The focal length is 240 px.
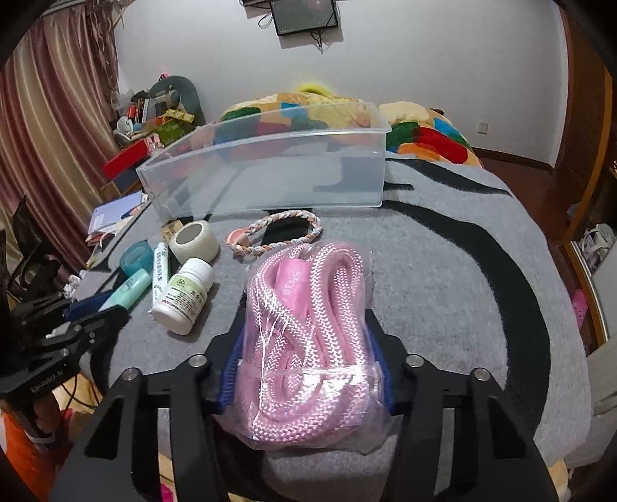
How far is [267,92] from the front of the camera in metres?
1.43

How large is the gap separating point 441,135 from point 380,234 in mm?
572

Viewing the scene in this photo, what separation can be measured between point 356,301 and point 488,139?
208.4 cm

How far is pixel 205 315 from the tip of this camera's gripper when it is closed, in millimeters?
71

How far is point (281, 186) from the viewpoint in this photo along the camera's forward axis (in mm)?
206

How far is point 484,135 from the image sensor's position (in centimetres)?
127.5

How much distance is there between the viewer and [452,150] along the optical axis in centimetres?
48.4

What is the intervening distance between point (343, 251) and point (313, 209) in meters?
0.10

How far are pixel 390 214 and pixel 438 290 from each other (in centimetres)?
8.5

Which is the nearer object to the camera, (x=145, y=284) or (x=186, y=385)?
(x=186, y=385)

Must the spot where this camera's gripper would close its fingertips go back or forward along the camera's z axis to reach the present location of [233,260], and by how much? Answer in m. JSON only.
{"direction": "forward", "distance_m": 0.056}

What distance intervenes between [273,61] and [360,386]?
1.82 meters

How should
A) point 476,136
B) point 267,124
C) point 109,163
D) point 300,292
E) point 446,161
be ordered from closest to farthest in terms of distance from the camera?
point 300,292, point 267,124, point 446,161, point 109,163, point 476,136

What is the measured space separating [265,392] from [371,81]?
1.77 m

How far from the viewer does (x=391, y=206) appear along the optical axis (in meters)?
0.20

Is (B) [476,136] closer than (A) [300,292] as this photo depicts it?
No

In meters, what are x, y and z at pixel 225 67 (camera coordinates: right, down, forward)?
(-0.573, -1.386, 1.272)

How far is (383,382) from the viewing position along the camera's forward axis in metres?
0.07

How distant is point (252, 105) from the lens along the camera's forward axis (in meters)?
0.69

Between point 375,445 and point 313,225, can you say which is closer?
point 375,445

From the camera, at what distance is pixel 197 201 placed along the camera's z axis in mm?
232

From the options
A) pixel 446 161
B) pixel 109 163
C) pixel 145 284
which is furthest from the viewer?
pixel 109 163

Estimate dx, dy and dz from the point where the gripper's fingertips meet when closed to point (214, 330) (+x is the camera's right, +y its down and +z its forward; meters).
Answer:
(-0.058, 0.011, 0.012)

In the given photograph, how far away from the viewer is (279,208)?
224 millimetres

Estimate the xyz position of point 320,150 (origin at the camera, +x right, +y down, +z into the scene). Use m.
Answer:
(0.014, -0.083, 0.174)

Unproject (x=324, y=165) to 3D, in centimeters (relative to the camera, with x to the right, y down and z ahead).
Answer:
(1.8, -7.3, 18.4)

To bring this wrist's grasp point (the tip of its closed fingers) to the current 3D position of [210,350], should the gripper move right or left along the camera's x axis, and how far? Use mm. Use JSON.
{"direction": "left", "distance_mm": 37}
